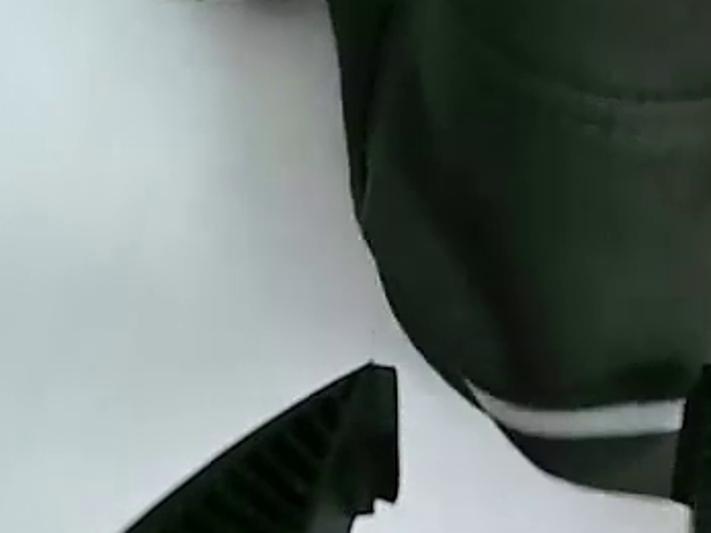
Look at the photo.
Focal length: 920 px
From the viewpoint, pixel <580, 445> is farther than pixel <572, 101> by approximately 2.3 centimeters.
Between pixel <312, 15> and pixel <515, 386>, the one more in the foreground is pixel <515, 386>.
The distance from the camera to pixel <427, 23> is 11.9 centimeters.
Pixel <580, 445> and pixel <515, 386> are 1.4 centimeters apart.
In this image, the depth of pixel <668, 130> is roughly 10.5 centimeters.
